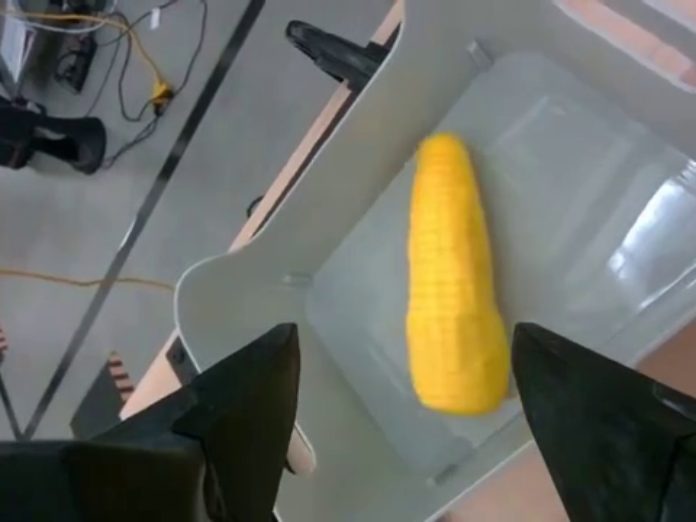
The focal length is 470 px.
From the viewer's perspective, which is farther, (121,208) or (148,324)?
(121,208)

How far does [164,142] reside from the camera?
185.7 centimetres

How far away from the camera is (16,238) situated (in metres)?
2.635

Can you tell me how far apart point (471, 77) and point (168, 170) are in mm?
1799

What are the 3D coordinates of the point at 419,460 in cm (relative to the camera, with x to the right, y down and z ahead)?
(3.6, 9.9, 23.0)

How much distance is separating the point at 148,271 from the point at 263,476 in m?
1.953

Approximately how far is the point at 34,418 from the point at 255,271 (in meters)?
2.770

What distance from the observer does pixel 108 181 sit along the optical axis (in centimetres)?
209.4

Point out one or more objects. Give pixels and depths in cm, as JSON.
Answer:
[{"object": "grey basket", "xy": [590, 190], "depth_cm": 19.3}]

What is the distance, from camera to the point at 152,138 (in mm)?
1907

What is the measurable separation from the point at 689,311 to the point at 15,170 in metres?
3.275

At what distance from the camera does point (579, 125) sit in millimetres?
197

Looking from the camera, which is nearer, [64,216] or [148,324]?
[148,324]

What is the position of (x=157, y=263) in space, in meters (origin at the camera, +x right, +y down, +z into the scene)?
(-0.740, 0.009, 1.844)

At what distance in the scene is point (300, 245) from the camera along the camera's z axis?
248 mm

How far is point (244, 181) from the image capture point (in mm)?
1572

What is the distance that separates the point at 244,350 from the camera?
91mm

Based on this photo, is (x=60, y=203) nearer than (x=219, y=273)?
No
